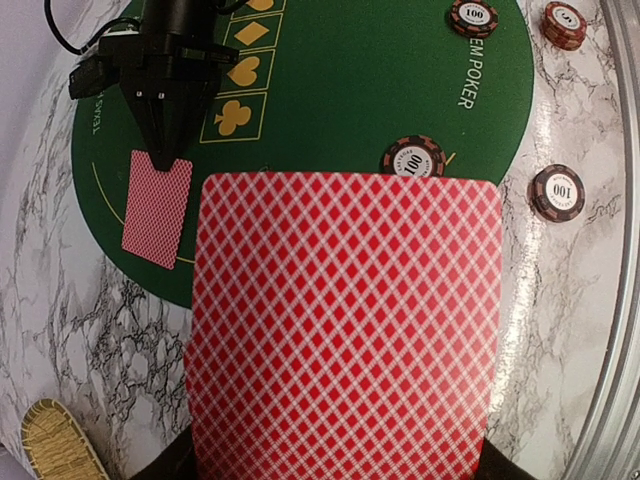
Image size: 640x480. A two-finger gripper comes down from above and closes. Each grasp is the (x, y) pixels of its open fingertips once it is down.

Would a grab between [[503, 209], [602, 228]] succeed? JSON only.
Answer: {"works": false, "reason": "slips"}

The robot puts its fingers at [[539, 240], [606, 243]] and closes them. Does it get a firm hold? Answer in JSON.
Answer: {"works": false, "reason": "misses"}

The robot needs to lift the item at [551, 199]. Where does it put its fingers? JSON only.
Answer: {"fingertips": [[535, 155], [576, 234]]}

